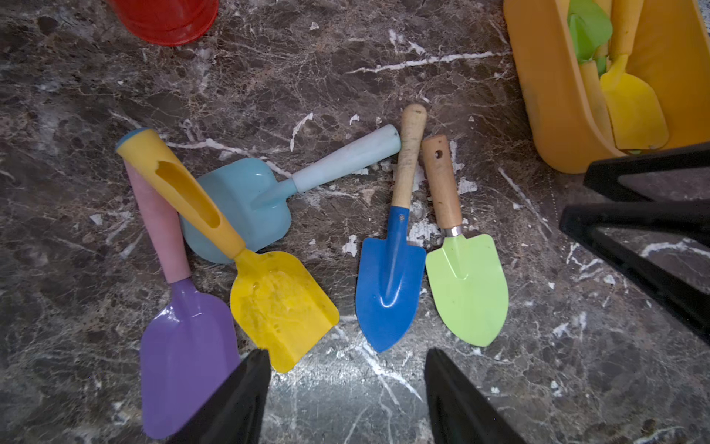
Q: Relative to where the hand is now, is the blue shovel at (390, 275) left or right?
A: My answer: right.
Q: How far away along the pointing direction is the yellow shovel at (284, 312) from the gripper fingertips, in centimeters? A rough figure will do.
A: That'd be 10 centimeters.
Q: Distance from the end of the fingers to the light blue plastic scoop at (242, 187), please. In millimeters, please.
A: 172 millimeters in a straight line.
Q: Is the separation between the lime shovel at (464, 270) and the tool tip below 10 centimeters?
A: No.
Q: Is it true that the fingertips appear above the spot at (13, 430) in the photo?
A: Yes.
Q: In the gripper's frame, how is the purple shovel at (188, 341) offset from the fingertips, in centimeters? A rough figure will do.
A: Move the gripper 12 centimeters to the left, 8 centimeters down and 7 centimeters forward.
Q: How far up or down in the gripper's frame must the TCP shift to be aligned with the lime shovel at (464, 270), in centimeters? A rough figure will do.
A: The up/down offset of the lime shovel at (464, 270) from the tool axis, in the end effector's frame, is 6 centimeters down.
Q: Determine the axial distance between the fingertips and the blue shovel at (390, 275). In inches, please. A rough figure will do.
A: 5 inches.
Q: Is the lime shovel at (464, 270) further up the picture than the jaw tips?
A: Yes.
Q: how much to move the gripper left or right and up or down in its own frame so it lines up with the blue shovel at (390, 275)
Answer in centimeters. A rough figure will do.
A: Aligning the claw with the blue shovel at (390, 275) in the gripper's frame takes 4 centimeters to the right and 6 centimeters down.
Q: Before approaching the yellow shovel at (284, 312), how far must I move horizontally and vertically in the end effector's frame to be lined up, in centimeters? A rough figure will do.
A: To center the yellow shovel at (284, 312) on the tool axis, the gripper moves 5 centimeters to the left and 8 centimeters down.
